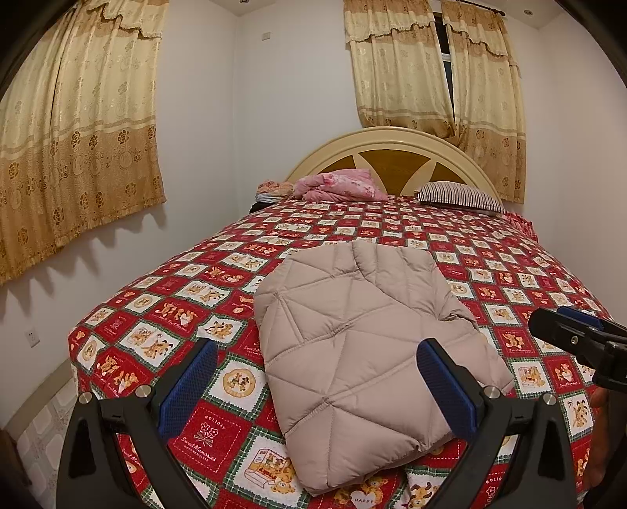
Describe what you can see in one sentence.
A bedroom with a bed covered in a red patterned sheet, a folded beige quilted item lying on it, bedding at the far end, and patterned curtains on the white walls, with your dark gripper jaws in the foreground.
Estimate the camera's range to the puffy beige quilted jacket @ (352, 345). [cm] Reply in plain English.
Its depth is about 24 centimeters.
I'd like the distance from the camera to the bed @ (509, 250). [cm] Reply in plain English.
That's 70 centimeters.
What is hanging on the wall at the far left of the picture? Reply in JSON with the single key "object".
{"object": "curtain"}
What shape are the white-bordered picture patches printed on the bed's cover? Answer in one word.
Square
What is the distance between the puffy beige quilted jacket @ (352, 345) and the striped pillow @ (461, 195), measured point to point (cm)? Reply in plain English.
They're about 145 centimeters apart.
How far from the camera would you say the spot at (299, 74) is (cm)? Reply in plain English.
153 centimeters from the camera.
